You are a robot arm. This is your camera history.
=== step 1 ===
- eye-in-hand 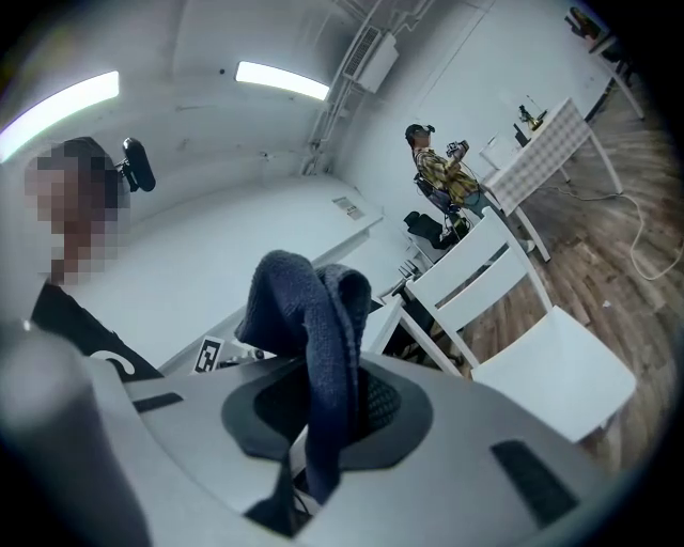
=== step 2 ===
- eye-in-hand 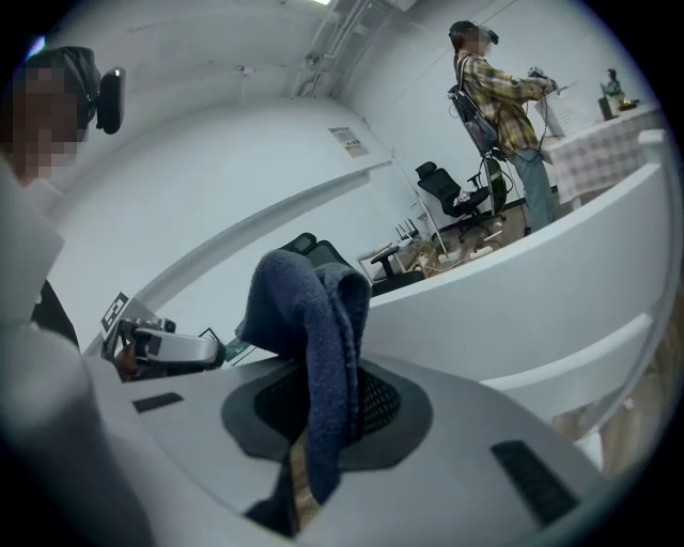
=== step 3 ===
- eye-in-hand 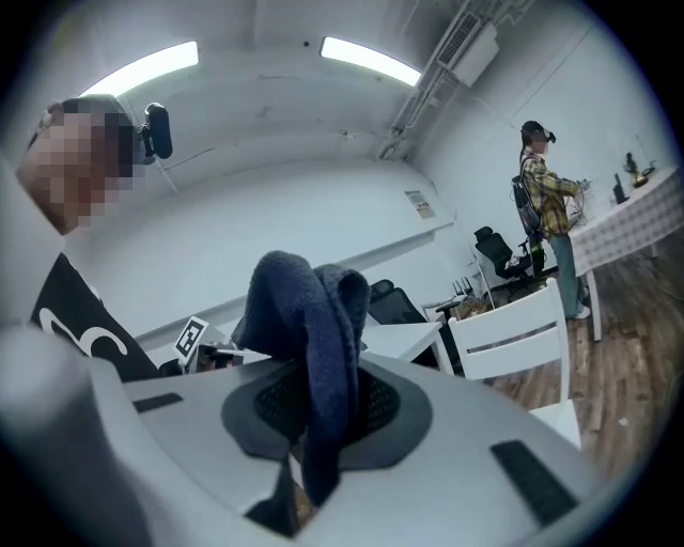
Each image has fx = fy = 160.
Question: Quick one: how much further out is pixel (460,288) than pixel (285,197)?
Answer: Approximately 0.41 m.

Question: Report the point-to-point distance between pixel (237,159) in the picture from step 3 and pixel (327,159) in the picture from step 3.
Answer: Best guess: 1.26 m.

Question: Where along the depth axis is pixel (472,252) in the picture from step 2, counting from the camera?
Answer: 1.35 m.

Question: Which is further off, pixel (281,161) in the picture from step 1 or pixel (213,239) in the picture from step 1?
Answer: pixel (281,161) in the picture from step 1

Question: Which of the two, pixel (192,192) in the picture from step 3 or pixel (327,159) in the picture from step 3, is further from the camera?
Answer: I think pixel (327,159) in the picture from step 3.

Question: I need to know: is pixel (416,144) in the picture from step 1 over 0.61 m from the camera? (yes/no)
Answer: Yes.

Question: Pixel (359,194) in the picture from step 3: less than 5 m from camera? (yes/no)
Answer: Yes.

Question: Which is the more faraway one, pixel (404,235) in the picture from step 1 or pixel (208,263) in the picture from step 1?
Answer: Pixel (404,235) in the picture from step 1 lies farther out.

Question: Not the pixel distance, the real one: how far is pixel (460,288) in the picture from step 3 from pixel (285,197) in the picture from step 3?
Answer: My estimate is 2.79 m.

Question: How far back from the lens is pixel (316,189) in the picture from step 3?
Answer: Estimated at 1.89 m.

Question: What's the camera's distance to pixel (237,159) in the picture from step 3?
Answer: Roughly 1.54 m from the viewpoint.

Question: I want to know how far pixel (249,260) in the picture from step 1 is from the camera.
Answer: It's about 1.50 m away.

